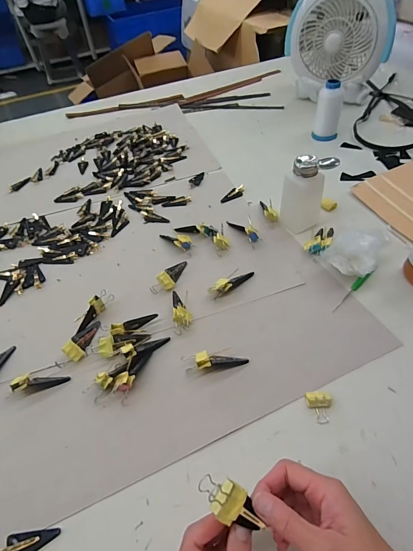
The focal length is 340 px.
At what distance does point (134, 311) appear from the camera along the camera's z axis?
1.723 ft

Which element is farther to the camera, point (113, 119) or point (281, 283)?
point (113, 119)

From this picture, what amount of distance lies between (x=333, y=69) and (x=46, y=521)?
1079 millimetres

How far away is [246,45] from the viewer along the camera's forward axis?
4.379 feet

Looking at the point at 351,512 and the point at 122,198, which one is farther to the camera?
the point at 122,198

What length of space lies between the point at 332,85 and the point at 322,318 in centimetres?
55.8

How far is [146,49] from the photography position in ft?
5.467

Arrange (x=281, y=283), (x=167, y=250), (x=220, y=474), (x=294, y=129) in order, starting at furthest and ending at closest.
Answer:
1. (x=294, y=129)
2. (x=167, y=250)
3. (x=281, y=283)
4. (x=220, y=474)

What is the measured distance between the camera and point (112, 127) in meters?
0.938

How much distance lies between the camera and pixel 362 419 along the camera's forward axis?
38.5 centimetres

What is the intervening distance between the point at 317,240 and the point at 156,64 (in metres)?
1.554

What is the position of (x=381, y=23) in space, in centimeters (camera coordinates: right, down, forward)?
(39.5, -56.9, 76.5)

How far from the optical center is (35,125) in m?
0.981

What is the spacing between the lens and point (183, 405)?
416 millimetres

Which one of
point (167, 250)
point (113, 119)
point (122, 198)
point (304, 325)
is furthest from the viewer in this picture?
point (113, 119)

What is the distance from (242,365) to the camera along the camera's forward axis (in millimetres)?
442

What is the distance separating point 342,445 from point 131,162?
71.2cm

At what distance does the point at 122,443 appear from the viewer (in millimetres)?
394

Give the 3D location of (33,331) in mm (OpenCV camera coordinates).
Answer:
(-264, 86, 519)

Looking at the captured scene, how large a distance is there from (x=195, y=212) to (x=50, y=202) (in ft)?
1.056

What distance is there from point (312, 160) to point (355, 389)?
0.344 m

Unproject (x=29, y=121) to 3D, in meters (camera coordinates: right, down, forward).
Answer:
(-0.520, -0.452, 0.996)
